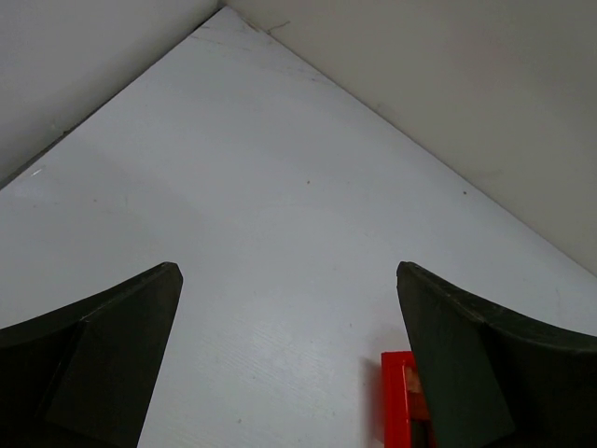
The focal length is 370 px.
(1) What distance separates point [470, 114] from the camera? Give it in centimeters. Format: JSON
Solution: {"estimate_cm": 64.5}
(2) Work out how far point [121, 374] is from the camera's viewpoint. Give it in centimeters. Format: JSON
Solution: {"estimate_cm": 10.3}
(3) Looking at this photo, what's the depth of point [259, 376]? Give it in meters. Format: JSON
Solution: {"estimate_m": 0.402}
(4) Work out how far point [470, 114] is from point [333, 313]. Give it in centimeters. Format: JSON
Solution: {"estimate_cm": 44.0}
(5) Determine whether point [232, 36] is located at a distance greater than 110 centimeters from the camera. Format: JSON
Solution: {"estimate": false}
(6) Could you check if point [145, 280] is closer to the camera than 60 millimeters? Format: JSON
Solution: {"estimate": false}
